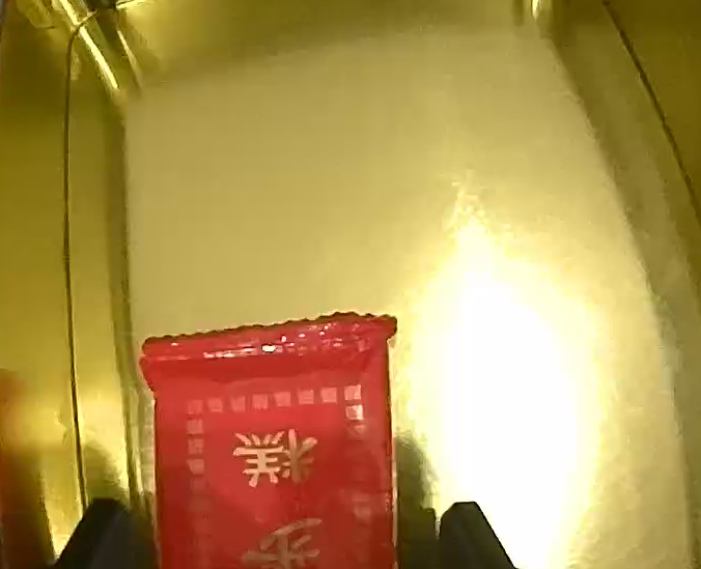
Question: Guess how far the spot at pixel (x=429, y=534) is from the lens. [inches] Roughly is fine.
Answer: Maybe 6 in.

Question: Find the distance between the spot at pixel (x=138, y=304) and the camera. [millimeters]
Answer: 160 mm or so.

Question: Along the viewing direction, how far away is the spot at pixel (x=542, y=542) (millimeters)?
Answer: Estimated at 139 mm.

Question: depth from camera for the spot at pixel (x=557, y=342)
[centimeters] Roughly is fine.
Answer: Around 15 cm.

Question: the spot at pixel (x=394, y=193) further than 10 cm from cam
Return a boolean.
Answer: true

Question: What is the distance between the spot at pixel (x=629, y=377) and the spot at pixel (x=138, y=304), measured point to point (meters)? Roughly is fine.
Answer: Roughly 0.13 m.

